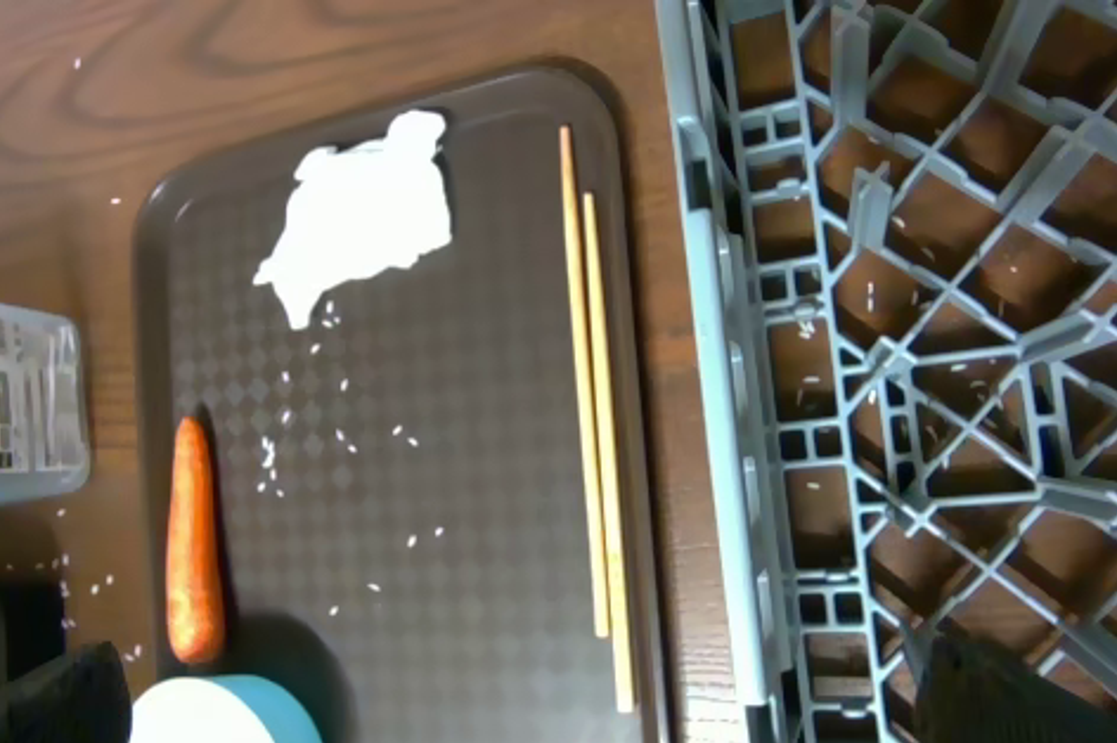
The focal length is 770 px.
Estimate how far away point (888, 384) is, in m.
0.306
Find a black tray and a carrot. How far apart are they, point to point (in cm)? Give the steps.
Black tray: pixel (448, 666), depth: about 38.5 cm
Carrot: pixel (195, 592), depth: about 42.0 cm
Gap in the image plane: about 14.6 cm
Depth gap = 42.0 - 38.5 = 3.5 cm
Total distance = sqrt(gap in the image plane^2 + depth gap^2) = sqrt(14.6^2 + 3.5^2) = 15.0 cm
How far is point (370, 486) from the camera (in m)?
0.404
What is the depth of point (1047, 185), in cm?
25.4
